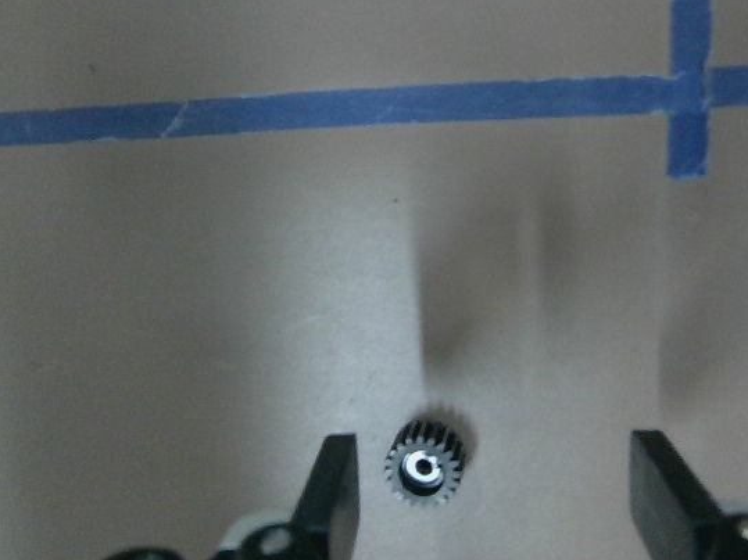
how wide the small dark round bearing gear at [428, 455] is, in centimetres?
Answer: roughly 2.1 centimetres
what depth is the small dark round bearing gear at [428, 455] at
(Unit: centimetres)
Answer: Estimated at 18.2 centimetres.
